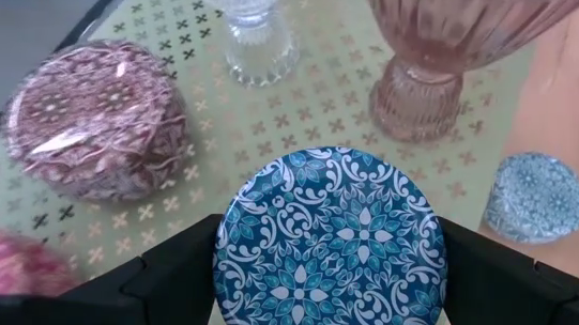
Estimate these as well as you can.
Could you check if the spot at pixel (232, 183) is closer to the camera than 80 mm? No.
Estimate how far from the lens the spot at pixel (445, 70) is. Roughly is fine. 106 mm.
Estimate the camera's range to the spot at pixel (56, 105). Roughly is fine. 123 mm.
